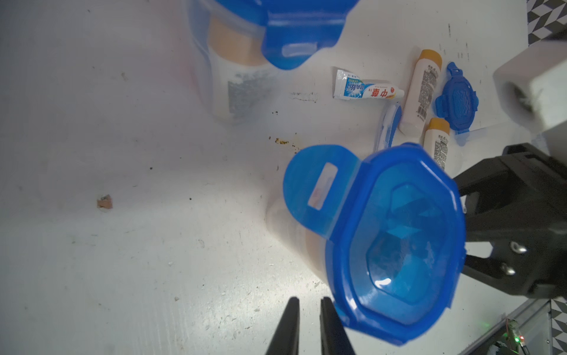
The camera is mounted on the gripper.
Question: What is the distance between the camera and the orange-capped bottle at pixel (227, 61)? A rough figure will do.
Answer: That's 10 centimetres.

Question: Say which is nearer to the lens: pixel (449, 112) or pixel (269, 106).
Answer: Pixel (269, 106) is closer.

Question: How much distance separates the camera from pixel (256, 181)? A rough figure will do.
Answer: 21 centimetres or so.

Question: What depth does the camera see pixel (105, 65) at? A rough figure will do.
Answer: 16 centimetres or so.

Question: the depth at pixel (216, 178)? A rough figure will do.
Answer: Pixel (216, 178) sits about 19 centimetres away.

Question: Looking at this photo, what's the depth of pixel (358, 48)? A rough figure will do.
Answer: That's 26 centimetres.

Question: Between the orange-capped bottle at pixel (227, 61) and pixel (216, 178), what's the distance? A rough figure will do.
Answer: About 12 centimetres.

